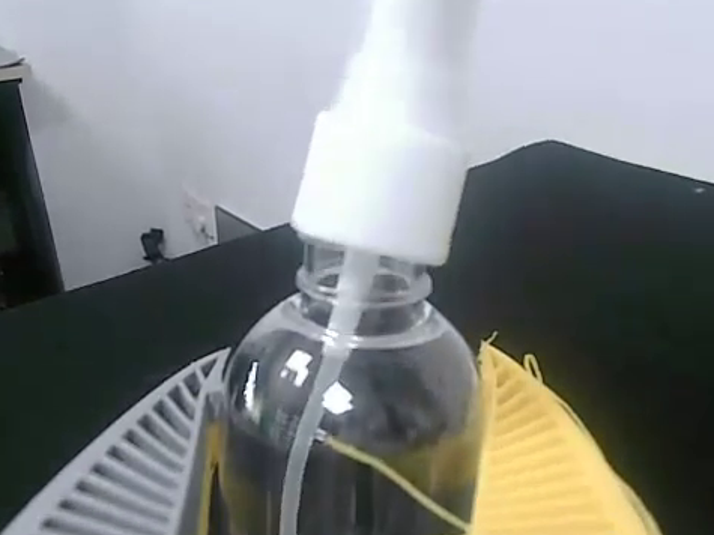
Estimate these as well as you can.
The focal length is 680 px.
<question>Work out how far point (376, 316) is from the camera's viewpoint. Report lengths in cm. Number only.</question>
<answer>10.5</answer>
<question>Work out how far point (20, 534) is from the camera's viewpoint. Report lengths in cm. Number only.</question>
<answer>8.4</answer>
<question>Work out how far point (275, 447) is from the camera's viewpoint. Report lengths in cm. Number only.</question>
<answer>10.1</answer>
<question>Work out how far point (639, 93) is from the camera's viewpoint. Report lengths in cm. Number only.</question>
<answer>65.1</answer>
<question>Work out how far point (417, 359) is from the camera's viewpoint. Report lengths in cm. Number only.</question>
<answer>10.5</answer>
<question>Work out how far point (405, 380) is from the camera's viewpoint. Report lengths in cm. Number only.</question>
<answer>10.3</answer>
